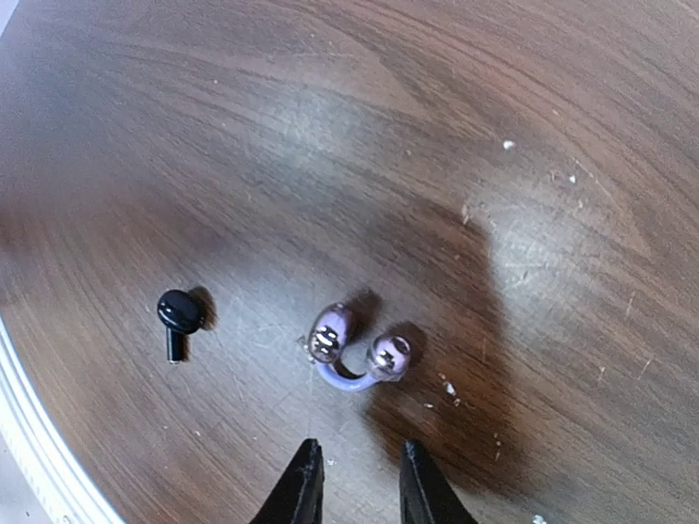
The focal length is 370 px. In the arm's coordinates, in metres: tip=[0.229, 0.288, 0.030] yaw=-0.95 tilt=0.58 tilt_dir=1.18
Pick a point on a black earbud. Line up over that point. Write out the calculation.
Black earbud: at (180, 311)
Going straight down, the gripper lands at: (381, 431)
Gap right in the image ~ -0.073 m
Gap up in the image ~ 0.039 m
Image right, in the arm's axes = (cos(yaw), sin(yaw)) = (cos(-0.95), sin(-0.95)) = (0.582, -0.813)
Image up, in the arm's axes = (-sin(yaw), cos(yaw)) = (0.813, 0.582)
Move = gap right * image right + gap up * image up = -0.073 * (0.582, -0.813) + 0.039 * (0.813, 0.582) = (-0.011, 0.082) m
Goal = tip + move = (0.229, 0.288) + (-0.011, 0.082) = (0.218, 0.370) m
Length of the move = sqrt((-0.011)**2 + 0.082**2) = 0.083 m
Lined up before the move (within 0.02 m)? 0.083 >= 0.02, so no
